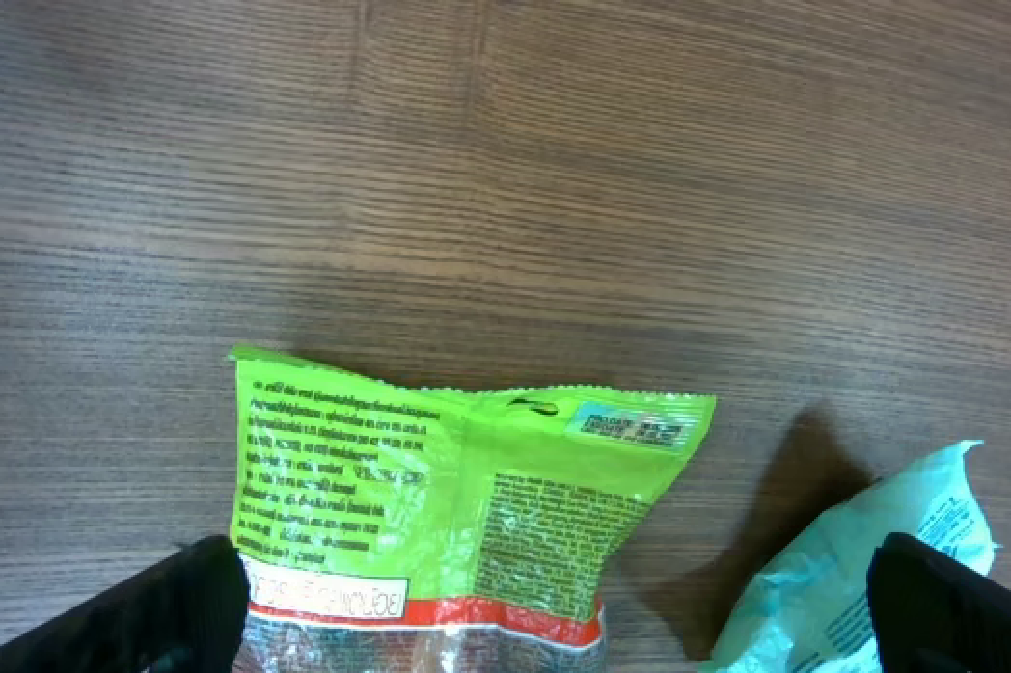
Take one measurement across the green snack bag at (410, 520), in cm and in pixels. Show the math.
Real size ≈ 11.7 cm
Endpoints: (234, 518), (637, 523)
Size in pixels = √((637 - 234)² + (523 - 518)²) = 403 px
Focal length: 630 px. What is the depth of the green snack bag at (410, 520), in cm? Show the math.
Depth = focal length × real size / size in pixels = 630 × 11.7 / 403 = 18.3 cm
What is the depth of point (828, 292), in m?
0.244
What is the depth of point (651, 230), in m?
0.224
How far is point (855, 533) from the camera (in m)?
0.222
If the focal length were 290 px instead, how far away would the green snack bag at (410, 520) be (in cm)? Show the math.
Depth = focal length × real size / size in pixels = 290 × 11.7 / 403 = 8.4 cm
